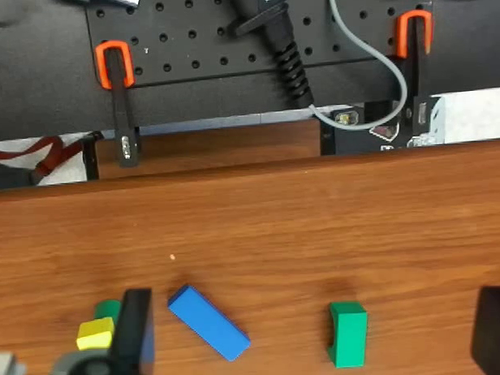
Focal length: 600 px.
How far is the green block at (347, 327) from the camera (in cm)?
62.8
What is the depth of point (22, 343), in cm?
60.5
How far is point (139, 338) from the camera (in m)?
0.127
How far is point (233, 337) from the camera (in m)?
0.594
